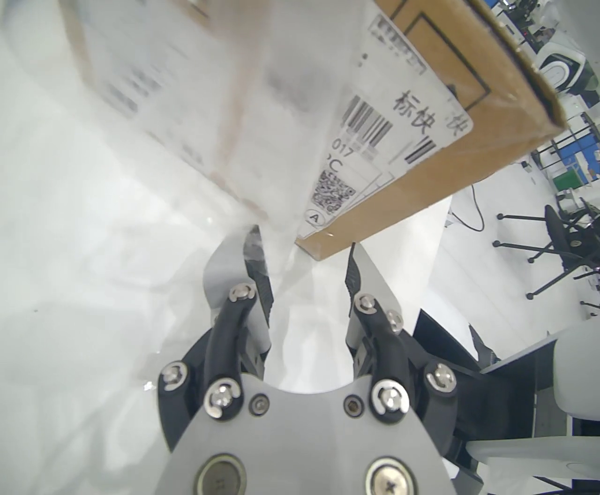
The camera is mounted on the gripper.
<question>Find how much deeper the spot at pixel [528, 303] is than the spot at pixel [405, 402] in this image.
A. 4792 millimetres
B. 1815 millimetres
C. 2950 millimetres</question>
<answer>B.</answer>
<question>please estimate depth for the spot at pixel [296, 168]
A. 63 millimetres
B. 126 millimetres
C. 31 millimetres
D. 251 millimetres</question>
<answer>B.</answer>
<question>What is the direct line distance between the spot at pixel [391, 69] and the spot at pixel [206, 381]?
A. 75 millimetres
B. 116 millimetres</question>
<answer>B.</answer>
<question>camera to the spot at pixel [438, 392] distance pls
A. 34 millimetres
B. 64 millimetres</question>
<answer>B.</answer>
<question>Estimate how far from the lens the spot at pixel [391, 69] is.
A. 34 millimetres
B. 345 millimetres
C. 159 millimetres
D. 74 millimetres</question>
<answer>D.</answer>
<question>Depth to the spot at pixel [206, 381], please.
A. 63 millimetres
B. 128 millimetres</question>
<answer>A.</answer>
